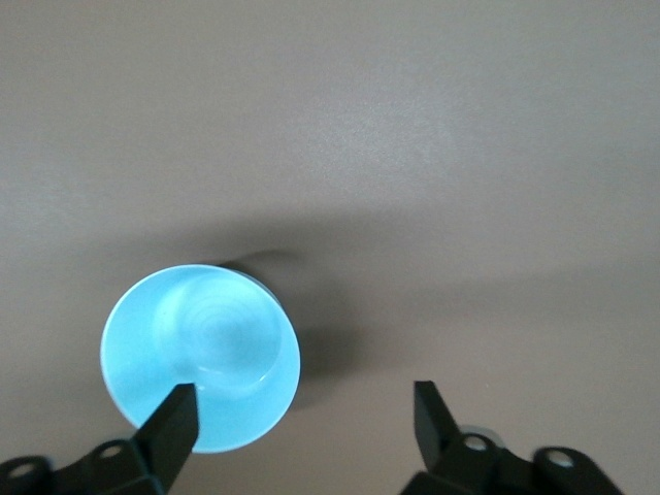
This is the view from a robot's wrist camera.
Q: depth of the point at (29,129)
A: 26.7 cm
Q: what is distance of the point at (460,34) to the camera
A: 25.6 cm
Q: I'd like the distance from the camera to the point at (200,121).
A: 26.6 cm
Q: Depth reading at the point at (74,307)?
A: 28.7 cm
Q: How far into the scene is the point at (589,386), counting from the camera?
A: 29.4 cm
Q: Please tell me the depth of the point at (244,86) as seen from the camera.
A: 26.2 cm
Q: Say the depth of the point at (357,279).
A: 28.2 cm
